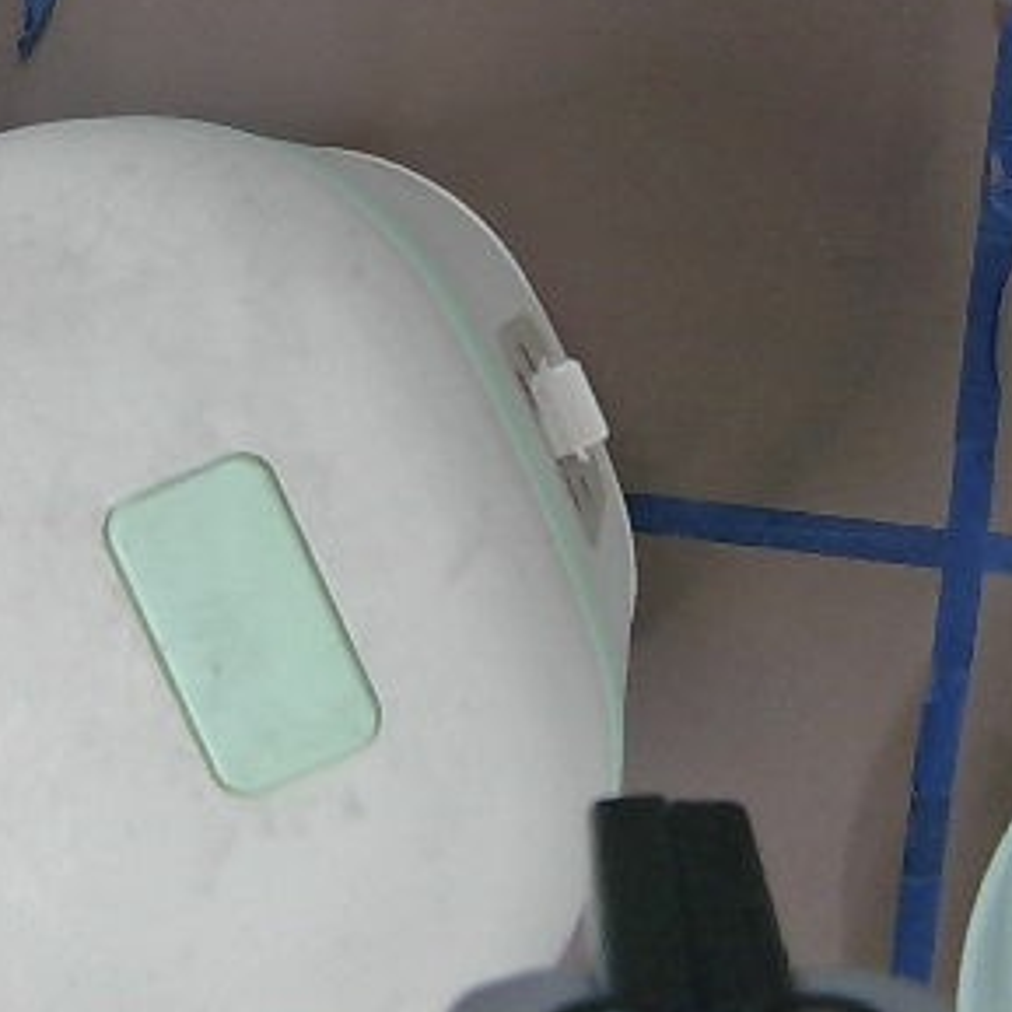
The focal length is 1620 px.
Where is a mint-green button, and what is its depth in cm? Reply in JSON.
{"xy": [215, 562], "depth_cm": 23.0}
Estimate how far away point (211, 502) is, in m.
0.23
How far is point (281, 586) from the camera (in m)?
0.23
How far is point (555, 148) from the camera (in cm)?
40.7
